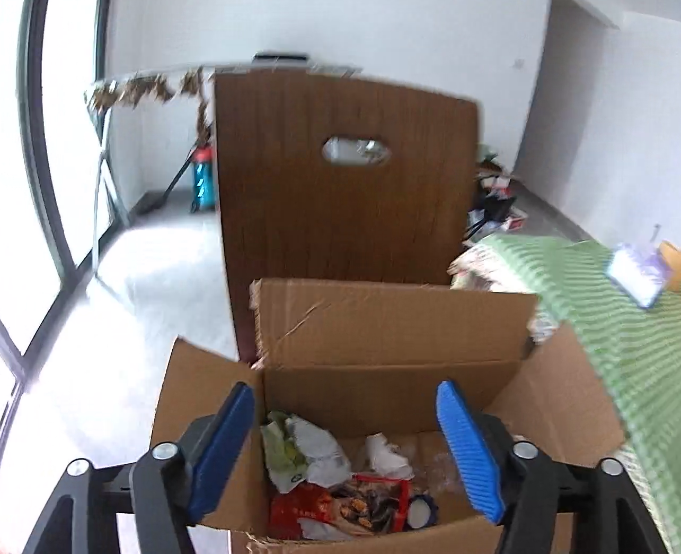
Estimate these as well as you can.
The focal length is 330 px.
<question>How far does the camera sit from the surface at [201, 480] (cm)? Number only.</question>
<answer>6.0</answer>
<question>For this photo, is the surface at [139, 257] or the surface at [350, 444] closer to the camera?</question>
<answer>surface at [350, 444]</answer>
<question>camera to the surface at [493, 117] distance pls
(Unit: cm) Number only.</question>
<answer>218.4</answer>
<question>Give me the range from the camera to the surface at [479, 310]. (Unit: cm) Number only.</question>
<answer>31.3</answer>
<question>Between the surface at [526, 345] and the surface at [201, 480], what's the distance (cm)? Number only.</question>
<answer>36.8</answer>
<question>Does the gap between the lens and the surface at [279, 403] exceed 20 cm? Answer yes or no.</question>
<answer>Yes.</answer>
